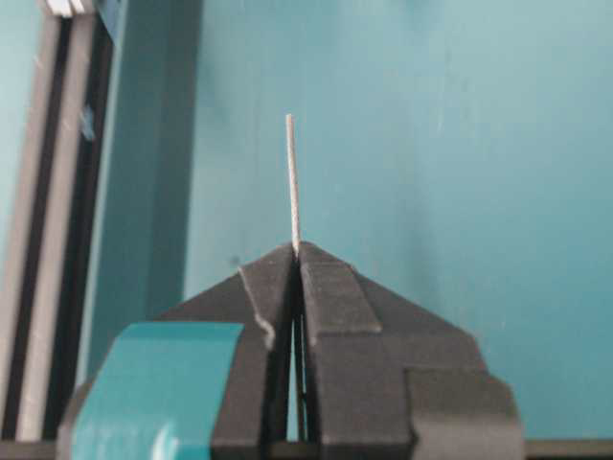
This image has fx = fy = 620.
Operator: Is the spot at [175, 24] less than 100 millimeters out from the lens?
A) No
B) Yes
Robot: A)
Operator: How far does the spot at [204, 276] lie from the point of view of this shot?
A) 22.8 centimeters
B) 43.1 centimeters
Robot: A)
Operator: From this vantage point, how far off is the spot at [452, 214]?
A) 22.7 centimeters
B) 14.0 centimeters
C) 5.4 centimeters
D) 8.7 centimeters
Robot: A)
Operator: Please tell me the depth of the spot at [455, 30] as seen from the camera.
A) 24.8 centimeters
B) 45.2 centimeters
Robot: A)
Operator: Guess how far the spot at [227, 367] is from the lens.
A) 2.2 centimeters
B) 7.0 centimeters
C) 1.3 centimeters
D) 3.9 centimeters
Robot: B)
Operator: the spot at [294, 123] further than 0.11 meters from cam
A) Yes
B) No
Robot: A)
